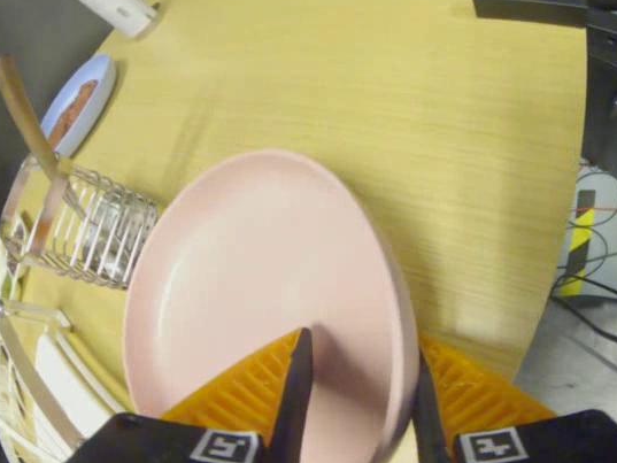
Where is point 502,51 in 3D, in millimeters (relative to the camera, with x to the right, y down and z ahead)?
(112, -121, 175)

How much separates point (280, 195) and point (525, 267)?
121 mm

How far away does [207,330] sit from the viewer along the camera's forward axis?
0.203 m

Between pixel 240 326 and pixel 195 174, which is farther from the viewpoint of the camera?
pixel 195 174

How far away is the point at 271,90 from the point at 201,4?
33.5 cm

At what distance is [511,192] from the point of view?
15.1cm

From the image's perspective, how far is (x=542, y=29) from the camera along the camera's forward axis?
0.541 feet

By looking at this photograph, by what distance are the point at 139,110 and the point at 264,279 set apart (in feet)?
0.994

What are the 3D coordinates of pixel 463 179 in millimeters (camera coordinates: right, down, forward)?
(73, -27, 165)

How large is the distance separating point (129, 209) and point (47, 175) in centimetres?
6.4

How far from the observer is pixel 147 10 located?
0.452 meters

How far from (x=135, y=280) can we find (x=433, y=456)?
0.203 metres

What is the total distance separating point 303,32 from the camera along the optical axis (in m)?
0.275

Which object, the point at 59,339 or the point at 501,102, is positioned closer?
the point at 501,102

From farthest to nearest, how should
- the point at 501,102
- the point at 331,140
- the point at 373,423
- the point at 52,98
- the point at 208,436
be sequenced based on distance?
1. the point at 52,98
2. the point at 331,140
3. the point at 501,102
4. the point at 373,423
5. the point at 208,436

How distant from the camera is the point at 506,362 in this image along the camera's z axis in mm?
129

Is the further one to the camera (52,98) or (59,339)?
(52,98)

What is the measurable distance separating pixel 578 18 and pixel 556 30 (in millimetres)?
18

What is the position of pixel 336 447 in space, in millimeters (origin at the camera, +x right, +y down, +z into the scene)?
(7, 101, 129)

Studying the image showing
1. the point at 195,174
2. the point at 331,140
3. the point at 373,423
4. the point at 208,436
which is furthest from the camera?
the point at 195,174

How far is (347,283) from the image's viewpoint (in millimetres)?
155

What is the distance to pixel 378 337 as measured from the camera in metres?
0.136

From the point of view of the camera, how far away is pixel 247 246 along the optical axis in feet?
0.660
